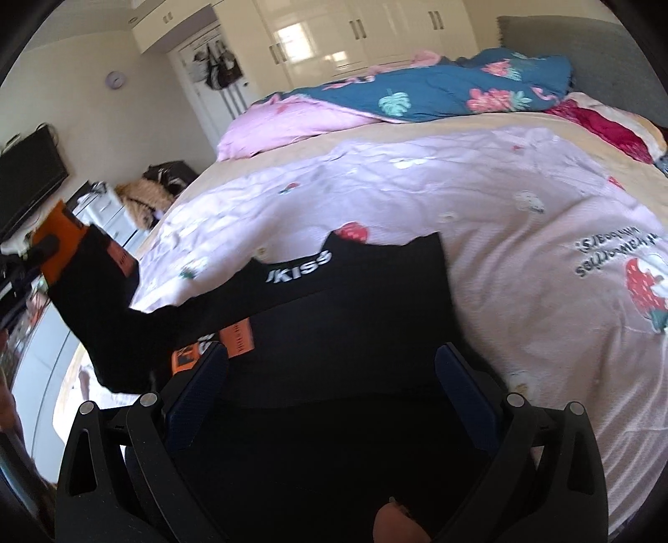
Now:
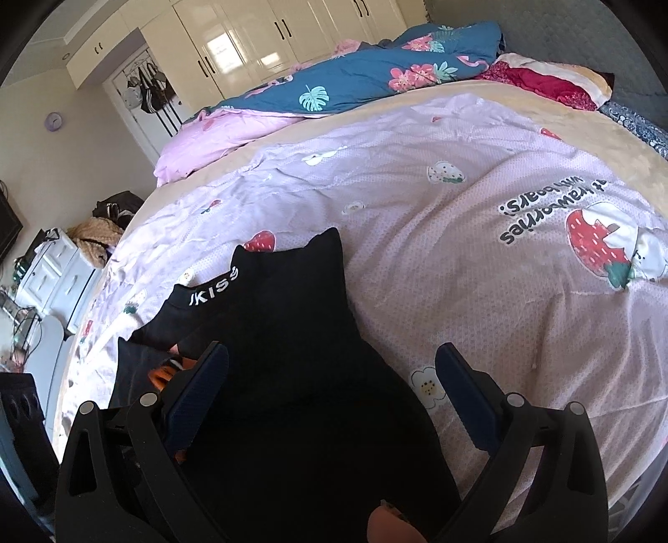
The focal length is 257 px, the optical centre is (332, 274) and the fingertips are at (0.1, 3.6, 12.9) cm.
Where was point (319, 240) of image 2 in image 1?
[422, 241]
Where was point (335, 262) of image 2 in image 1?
[438, 265]
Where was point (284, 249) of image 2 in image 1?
[379, 244]
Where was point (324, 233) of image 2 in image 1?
[428, 236]
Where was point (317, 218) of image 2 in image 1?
[412, 220]
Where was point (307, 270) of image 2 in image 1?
[406, 267]
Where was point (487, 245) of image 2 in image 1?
[565, 274]
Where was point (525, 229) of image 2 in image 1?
[594, 267]
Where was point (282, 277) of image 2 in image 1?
[378, 269]
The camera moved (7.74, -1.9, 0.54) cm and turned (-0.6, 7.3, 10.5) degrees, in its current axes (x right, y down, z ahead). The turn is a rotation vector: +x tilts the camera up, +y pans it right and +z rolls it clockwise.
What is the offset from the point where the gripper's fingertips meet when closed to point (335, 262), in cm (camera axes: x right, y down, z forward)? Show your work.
Match in image 1: (438, 265)
Lens distortion: too large to triangulate
Depth by eye ≈ 26.4 cm
Right of the camera = (x - centre x) × depth / focal length = (335 - 332) × 26.4 / 257 = 0.3 cm
Down from the camera = (y - centre y) × depth / focal length = (262 - 274) × 26.4 / 257 = -1.2 cm
From the fingertips = (right, down, depth) - fingertips = (0.3, -1.2, 26.4) - (0.1, 3.6, 12.9) = (0.2, -4.8, 13.5) cm
Is that point where the fingertips would close? no
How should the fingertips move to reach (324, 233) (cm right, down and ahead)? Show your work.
Match in image 1: (428, 236)
Lens distortion: too large to triangulate
Depth by eye ≈ 29.5 cm
Right of the camera = (x - centre x) × depth / focal length = (324 - 332) × 29.5 / 257 = -0.9 cm
Down from the camera = (y - centre y) × depth / focal length = (233 - 274) × 29.5 / 257 = -4.7 cm
From the fingertips = (right, down, depth) - fingertips = (-0.9, -4.7, 29.5) - (0.1, 3.6, 12.9) = (-1.0, -8.3, 16.6) cm
Is that point where the fingertips would close? no
